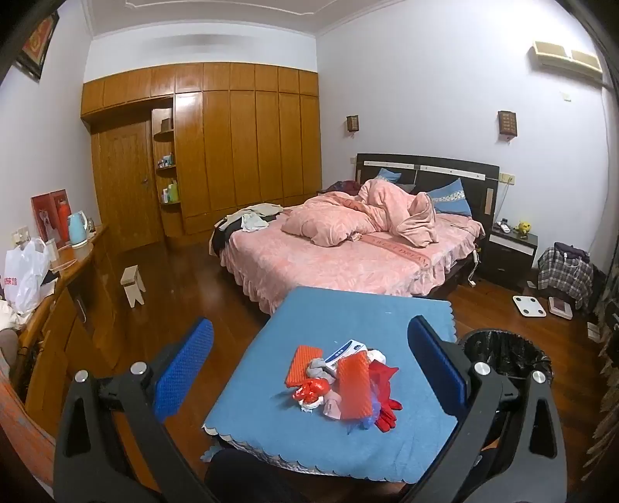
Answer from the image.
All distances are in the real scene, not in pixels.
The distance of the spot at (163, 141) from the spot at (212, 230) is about 1.49 meters.
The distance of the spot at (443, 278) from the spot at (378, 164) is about 2.05 meters.
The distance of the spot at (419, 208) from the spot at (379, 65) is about 2.47 meters.
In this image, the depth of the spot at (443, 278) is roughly 1.36 meters.
